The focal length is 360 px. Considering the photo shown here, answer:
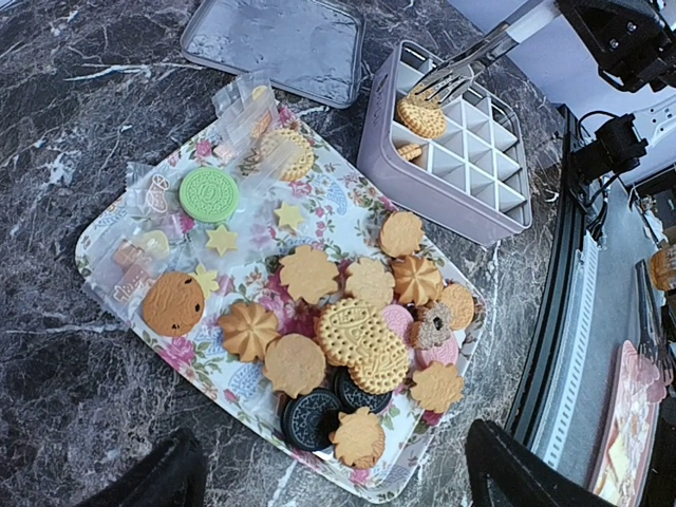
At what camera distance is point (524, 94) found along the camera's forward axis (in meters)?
0.557

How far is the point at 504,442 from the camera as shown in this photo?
0.074 meters

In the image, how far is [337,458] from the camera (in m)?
0.214

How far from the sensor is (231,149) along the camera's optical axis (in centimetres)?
26.4

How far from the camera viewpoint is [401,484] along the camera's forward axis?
9.31 inches

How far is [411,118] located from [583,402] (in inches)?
16.81

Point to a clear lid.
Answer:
[276, 48]

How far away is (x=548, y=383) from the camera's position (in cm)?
35.6

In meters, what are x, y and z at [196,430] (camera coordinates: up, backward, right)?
(-0.116, -0.210, -0.087)

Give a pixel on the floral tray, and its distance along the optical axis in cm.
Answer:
[343,202], 30.7 cm

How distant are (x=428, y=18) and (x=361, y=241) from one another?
450 millimetres

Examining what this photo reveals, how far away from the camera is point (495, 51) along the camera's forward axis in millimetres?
217

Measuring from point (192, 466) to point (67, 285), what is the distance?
0.608ft

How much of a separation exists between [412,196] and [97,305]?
0.268m

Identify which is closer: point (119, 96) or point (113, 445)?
point (113, 445)

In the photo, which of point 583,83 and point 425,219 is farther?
point 583,83

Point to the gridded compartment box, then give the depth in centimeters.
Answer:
(423,185), 29.8 centimeters

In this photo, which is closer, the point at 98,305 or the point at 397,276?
the point at 98,305

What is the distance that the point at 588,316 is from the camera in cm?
43.3

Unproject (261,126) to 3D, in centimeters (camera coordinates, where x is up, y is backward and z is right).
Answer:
(10.3, -27.5, -5.4)
